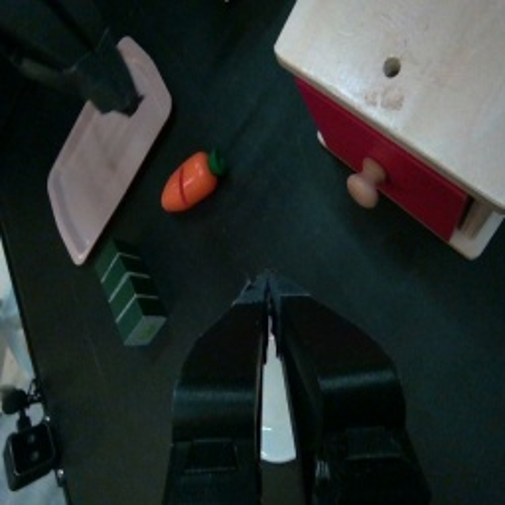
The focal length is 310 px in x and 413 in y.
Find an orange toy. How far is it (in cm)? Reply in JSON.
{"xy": [188, 182], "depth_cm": 33.5}
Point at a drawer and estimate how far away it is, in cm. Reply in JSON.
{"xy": [405, 89], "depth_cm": 16.1}
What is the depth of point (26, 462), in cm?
39.7
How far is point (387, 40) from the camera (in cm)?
16.9
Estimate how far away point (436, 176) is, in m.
0.160
